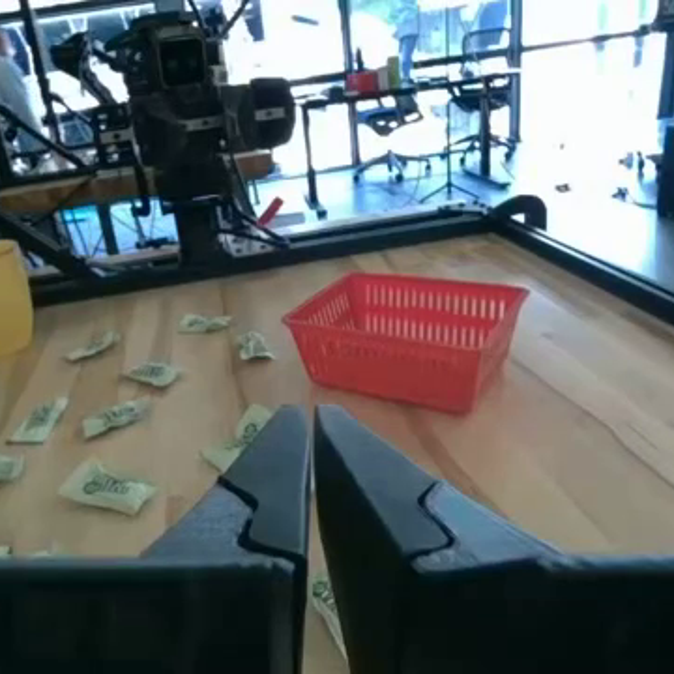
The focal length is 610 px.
Q1. Is the small packet at (94, 487) sitting left or right of the fingertips?
A1. Left.

Q2. Suppose you drive the end effector forward by 10 centimetres. Would you still come up short of the small packet at (94, 487)? (Y/N)
A2. Y.

Q3. The red basket at (382, 337): how far in front of the fingers, along the direction the hand points? A rough figure will do. Spell it out.
A3. Twenty-eight centimetres.

Q4. Teleop check: in the wrist view, should I jog up or down to line up with the small packet at (94, 487), and how far? A rough figure will do. Spell it out.
A4. Down: sixteen centimetres.

Q5. How far sideways must you move the gripper to be aligned with the red basket at (382, 337)? A rough figure will do. Spell it out.
A5. Right: seven centimetres.

